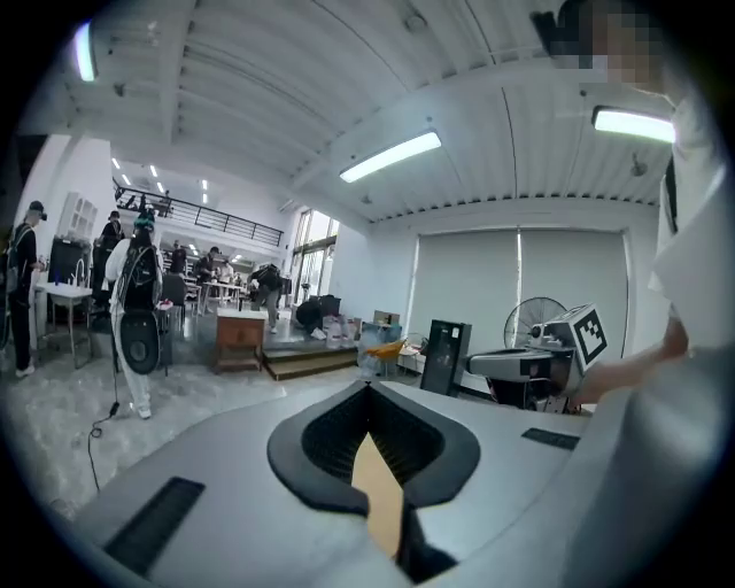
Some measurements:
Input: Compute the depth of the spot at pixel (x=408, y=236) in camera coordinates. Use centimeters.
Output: It's about 325 centimeters away.
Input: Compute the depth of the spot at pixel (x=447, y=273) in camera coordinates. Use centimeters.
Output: It's about 284 centimeters away.
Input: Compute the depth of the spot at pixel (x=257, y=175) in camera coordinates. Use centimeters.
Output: It's about 201 centimeters away.
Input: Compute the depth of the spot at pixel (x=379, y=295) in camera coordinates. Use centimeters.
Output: It's about 357 centimeters away.
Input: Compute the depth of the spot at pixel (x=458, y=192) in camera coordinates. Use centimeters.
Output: It's about 222 centimeters away.
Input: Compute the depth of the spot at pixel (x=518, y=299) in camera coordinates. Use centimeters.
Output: It's about 205 centimeters away.
